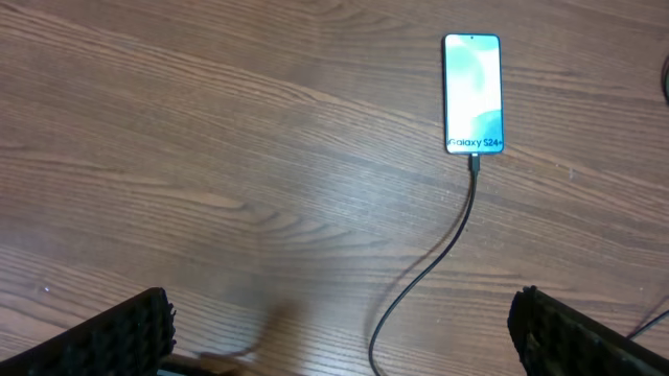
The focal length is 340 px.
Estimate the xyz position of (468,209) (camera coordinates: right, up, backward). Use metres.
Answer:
(0.170, -0.026, -0.431)

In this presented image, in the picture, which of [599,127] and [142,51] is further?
[599,127]

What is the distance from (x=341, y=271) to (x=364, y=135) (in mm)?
172

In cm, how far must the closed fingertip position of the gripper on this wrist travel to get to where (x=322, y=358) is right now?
35.9

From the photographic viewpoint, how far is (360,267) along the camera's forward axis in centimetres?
41.9

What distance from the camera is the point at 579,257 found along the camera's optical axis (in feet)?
1.439

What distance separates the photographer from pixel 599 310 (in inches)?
17.16

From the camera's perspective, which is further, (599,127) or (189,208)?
(599,127)

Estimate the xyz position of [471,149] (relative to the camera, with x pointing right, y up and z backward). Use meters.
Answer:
(0.173, 0.049, -0.430)

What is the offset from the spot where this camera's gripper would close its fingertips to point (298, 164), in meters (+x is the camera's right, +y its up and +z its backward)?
(-0.045, 0.064, -0.327)

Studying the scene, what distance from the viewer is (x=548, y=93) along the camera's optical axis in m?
0.450

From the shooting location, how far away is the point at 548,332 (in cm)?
7.6

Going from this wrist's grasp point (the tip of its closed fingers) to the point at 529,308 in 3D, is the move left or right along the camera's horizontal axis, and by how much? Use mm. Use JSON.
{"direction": "right", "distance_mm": 49}

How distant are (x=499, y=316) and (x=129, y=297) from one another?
0.454 meters

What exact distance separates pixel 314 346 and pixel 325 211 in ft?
0.537

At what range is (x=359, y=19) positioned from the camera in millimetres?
439

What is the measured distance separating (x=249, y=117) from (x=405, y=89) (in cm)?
20.1

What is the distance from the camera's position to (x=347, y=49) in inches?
17.16

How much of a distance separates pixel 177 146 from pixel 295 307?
9.59 inches

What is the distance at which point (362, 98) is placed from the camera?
1.420ft

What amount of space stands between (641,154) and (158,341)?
0.592 m

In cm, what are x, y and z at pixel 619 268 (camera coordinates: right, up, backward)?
(37.3, -10.6, -44.1)

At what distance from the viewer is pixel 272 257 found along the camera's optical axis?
41.3cm

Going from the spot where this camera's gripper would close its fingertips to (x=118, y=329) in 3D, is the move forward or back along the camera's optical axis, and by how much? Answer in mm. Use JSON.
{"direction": "back", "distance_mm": 19}
